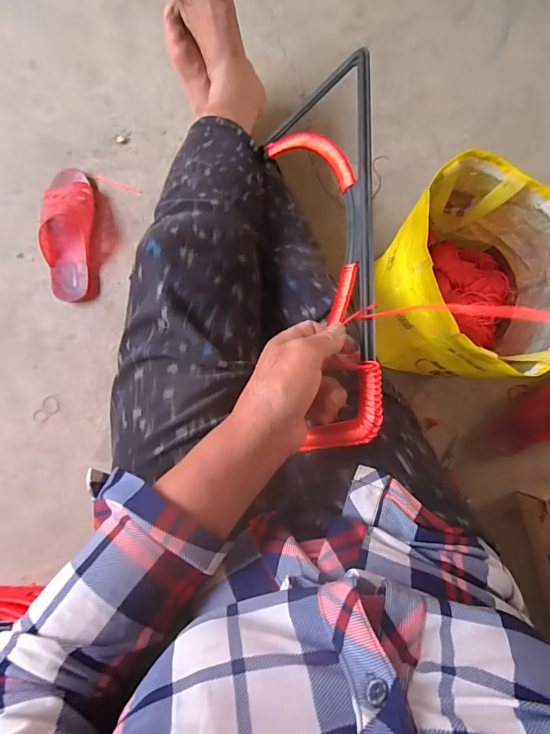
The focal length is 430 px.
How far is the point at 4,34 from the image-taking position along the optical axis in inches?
35.37

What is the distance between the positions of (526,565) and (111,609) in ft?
2.28

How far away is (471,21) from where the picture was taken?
0.80 meters

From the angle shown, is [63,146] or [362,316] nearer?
[362,316]

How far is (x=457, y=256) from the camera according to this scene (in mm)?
702

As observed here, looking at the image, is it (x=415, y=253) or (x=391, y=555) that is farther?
(x=415, y=253)

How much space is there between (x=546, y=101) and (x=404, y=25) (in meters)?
0.29

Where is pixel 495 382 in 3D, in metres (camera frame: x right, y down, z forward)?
(0.392, 0.030, 0.735)

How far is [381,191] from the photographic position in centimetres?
78.4

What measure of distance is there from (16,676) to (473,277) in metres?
0.73

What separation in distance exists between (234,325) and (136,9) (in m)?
0.81

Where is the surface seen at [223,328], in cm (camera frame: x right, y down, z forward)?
(-4.8, -3.5, 41.5)

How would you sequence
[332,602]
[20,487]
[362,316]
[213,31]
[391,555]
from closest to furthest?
[332,602]
[391,555]
[362,316]
[213,31]
[20,487]

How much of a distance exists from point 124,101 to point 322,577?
0.90 metres

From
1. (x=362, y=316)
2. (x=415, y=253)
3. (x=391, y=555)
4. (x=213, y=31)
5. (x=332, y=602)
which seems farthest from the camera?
(x=213, y=31)

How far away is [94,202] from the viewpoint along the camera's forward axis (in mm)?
813

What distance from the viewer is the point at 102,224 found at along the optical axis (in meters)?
0.81

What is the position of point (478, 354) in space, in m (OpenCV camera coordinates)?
(0.246, -0.014, 0.502)

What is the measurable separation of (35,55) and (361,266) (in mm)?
902

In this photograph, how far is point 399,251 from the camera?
1.930 ft

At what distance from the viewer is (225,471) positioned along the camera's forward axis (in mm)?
294

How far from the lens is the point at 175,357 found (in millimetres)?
388
